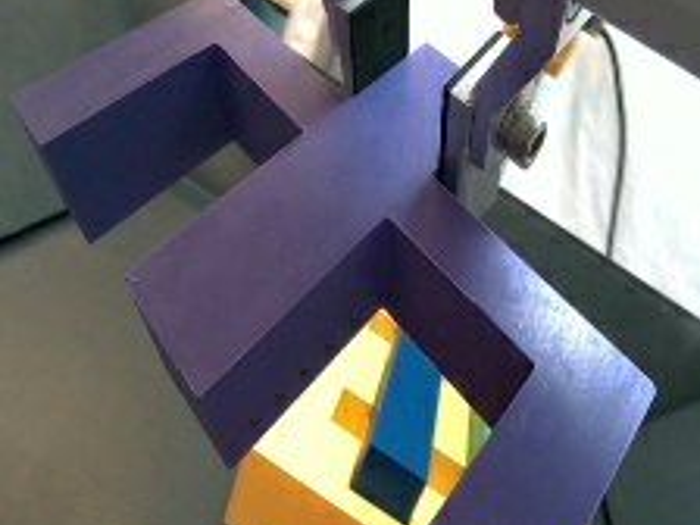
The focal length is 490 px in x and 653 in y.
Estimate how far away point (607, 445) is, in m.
0.127
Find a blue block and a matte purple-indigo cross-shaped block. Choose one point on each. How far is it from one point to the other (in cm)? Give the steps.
Blue block: at (392, 470), depth ≈ 27.3 cm
Matte purple-indigo cross-shaped block: at (351, 220), depth ≈ 15.8 cm
Difference across the image ≈ 9.8 cm
Depth difference = 27.3 - 15.8 = 11.5 cm
Distance = √(difference across the image² + depth difference²) = √(9.8² + 11.5²) = 15.1 cm
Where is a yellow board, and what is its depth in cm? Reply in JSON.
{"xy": [292, 498], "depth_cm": 27.3}
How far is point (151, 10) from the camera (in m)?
0.539
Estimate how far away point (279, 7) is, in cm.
230.7
